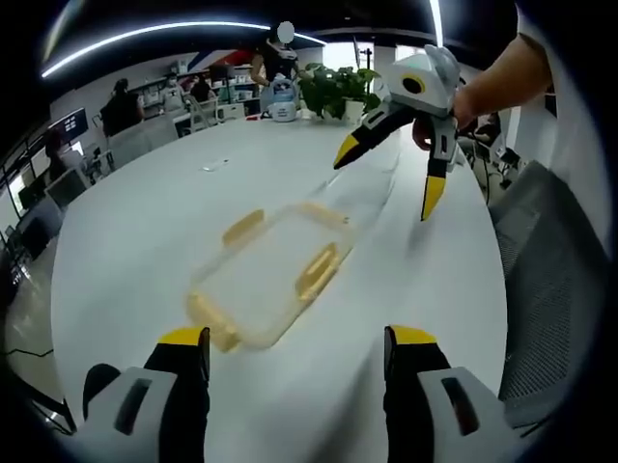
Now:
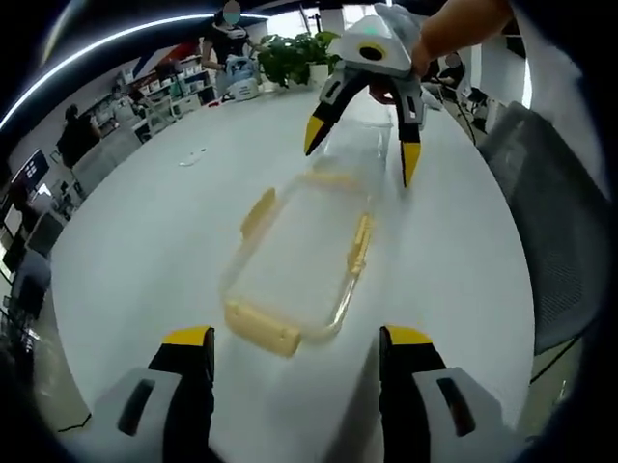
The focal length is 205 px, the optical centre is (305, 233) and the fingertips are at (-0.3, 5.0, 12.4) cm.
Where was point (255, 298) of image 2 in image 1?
[215, 297]
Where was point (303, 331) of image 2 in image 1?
[243, 335]
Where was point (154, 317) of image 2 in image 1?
[131, 296]
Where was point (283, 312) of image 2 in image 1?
[232, 314]
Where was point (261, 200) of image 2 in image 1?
[246, 217]
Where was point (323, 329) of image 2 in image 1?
[261, 339]
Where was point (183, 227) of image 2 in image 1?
[183, 224]
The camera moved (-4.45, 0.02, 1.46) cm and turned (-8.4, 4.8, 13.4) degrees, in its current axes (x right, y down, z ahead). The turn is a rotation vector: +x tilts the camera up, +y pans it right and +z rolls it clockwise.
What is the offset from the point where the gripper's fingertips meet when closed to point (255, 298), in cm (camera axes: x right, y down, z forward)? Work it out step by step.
In image 1: (215, 297)
Lens distortion: too large to triangulate
Estimated depth ~ 16.4 cm
Right of the camera ~ -4.2 cm
Down from the camera ~ 5.5 cm
From the fingertips = (right, down, depth) - fingertips = (-4.2, 5.5, 16.4) - (-0.3, 5.0, 12.4) = (-3.9, 0.5, 4.0) cm
Between the fingers? no
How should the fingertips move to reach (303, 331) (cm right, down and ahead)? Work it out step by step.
In image 1: (243, 335)
Lens distortion: too large to triangulate
Estimated depth ~ 14.3 cm
Right of the camera ~ -0.1 cm
Down from the camera ~ 7.4 cm
From the fingertips = (right, down, depth) - fingertips = (-0.1, 7.4, 14.3) - (-0.3, 5.0, 12.4) = (0.2, 2.4, 1.9) cm
Between the fingers? no
